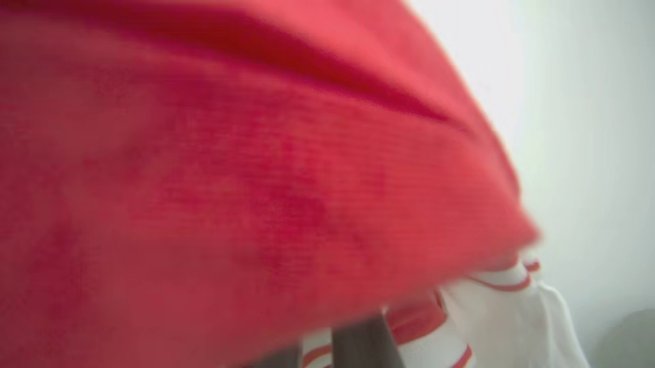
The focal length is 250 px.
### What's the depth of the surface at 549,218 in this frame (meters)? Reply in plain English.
0.431 m from the camera.

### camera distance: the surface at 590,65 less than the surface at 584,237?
Yes.

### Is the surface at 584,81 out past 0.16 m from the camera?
Yes.

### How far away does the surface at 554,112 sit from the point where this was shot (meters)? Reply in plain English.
Maybe 0.386 m.

